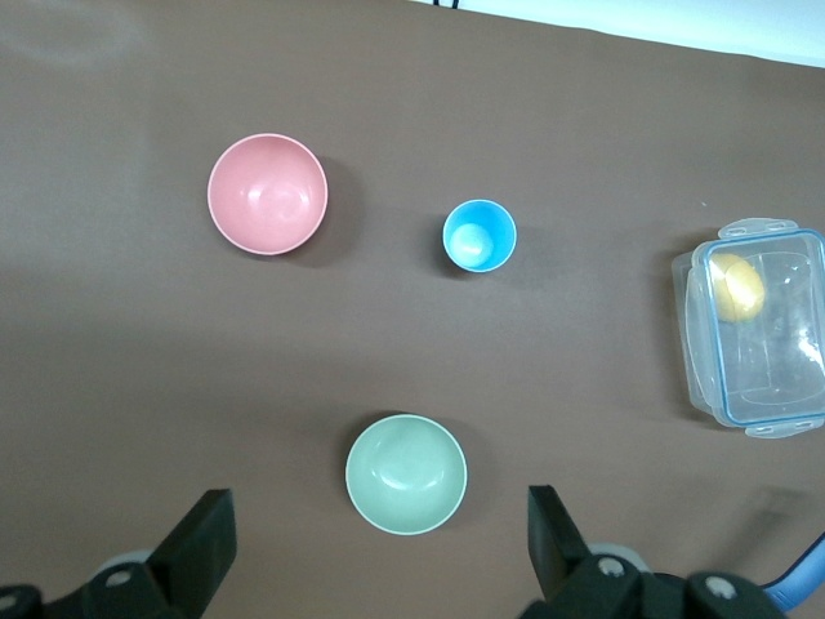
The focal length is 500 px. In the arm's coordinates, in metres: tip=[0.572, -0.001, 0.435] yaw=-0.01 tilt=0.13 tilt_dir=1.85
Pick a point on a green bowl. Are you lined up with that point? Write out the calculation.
Green bowl: pixel (405, 463)
Where the gripper would land: (416, 363)
Offset right in the picture ≈ -0.014 m
Offset up in the picture ≈ -0.119 m
Picture right, in the arm's axes = (cos(yaw), sin(yaw)) = (cos(-0.01), sin(-0.01)) = (1.000, -0.010)
Picture up, in the arm's axes = (-sin(yaw), cos(yaw)) = (0.010, 1.000)
Move = offset right × picture right + offset up × picture up = -0.014 × (1.000, -0.010) + (-0.119) × (0.010, 1.000) = (-0.015, -0.119) m
New position = tip + move = (0.572, -0.001) + (-0.015, -0.119) = (0.557, -0.120) m
Length of the move = √((-0.015)² + (-0.119)²) = 0.120 m
Lined up (within 0.02 m)? 0.120 ≥ 0.02, so no
